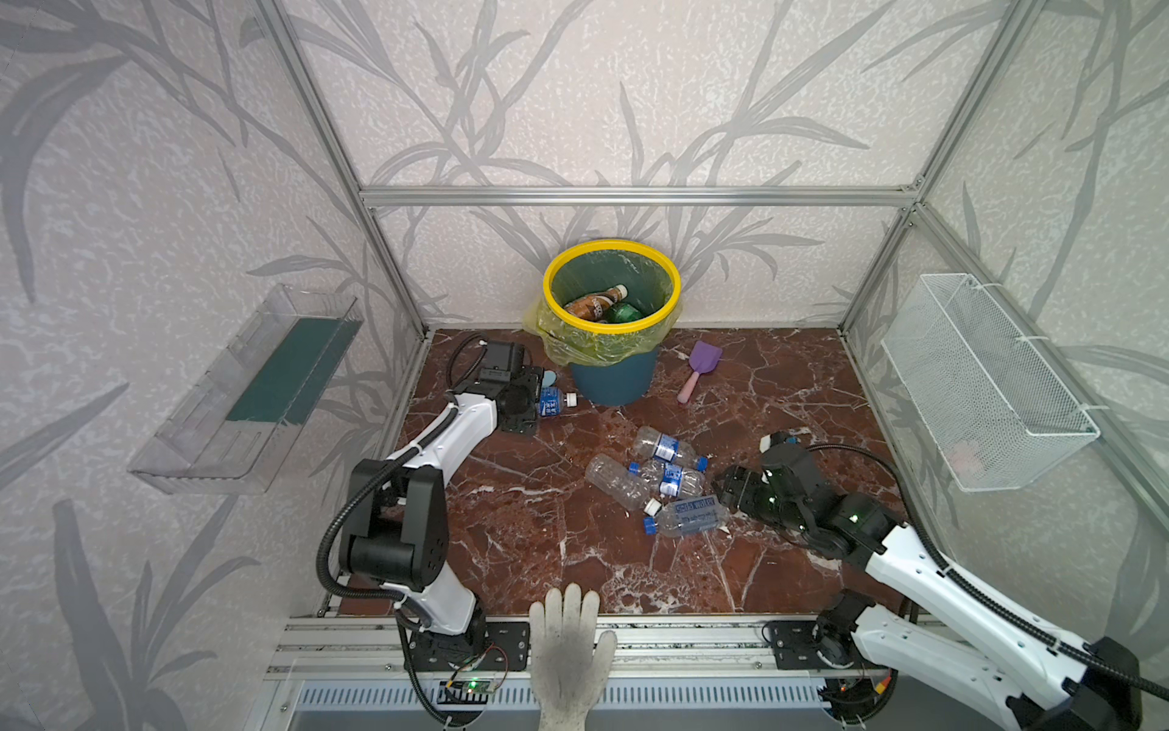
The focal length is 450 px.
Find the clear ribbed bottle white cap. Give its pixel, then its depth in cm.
(631, 490), 87.7 cm
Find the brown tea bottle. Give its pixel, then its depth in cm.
(587, 308), 97.8 cm
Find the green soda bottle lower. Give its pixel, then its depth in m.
(616, 314), 1.024 m
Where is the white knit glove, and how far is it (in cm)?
(567, 660), 73.6 cm
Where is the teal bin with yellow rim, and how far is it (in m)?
(629, 384), 1.113 m
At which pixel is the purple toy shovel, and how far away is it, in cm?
(705, 357), 116.7 cm
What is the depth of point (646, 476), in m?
0.928
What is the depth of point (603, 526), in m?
0.890
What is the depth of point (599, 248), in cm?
99.4
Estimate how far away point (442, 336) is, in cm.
122.8
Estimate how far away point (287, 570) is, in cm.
78.3
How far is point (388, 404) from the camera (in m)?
1.128
